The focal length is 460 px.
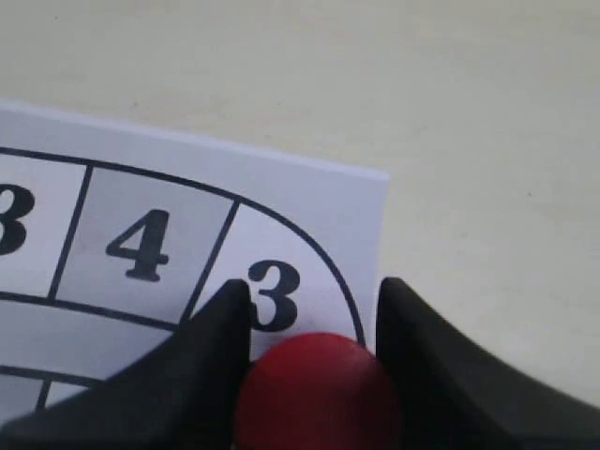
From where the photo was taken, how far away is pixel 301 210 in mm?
159

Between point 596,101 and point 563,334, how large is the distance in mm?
93

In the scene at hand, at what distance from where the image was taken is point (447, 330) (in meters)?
0.09

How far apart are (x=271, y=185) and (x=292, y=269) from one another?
0.099 ft

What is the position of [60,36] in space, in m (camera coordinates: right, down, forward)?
(-0.085, -0.061, 0.167)

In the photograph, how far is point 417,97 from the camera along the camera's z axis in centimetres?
17.6

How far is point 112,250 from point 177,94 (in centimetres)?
5.9

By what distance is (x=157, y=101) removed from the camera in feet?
0.54

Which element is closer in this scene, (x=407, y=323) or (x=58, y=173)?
(x=407, y=323)

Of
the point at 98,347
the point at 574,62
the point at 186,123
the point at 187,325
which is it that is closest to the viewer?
the point at 187,325

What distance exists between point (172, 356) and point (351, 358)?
0.120ft

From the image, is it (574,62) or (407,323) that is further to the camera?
(574,62)

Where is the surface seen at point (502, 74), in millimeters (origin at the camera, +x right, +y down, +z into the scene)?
(80, -52, 183)

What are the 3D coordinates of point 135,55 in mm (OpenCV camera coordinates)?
(-59, -55, 168)

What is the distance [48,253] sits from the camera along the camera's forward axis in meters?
0.15

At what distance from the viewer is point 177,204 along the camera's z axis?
155 millimetres

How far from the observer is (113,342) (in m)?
0.14

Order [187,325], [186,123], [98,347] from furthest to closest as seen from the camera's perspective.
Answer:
[186,123] → [98,347] → [187,325]

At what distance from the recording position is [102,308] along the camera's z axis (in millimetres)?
143

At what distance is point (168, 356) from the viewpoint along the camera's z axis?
7.8 centimetres

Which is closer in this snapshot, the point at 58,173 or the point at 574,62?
the point at 58,173

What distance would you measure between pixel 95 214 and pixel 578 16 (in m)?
0.21

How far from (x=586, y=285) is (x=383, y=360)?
0.10m
